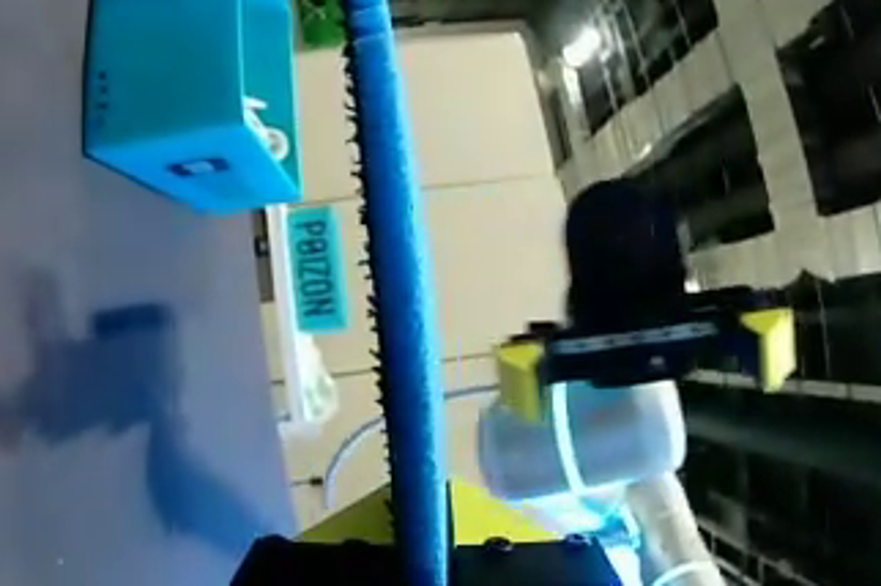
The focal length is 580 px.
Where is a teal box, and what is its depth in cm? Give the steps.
Pixel: (316, 245)
Opposite edges: (310, 210), (325, 332)
Size in pixels = sqrt((325 - 310)^2 + (332 - 210)^2) = 123 px
True size ≈ 40.9 cm
Distance from the camera = focal length * true size / size in pixels = 580 * 40.9 / 123 = 192.9 cm
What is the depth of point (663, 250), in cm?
29.4
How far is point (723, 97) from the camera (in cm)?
526.8
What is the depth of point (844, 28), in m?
3.925
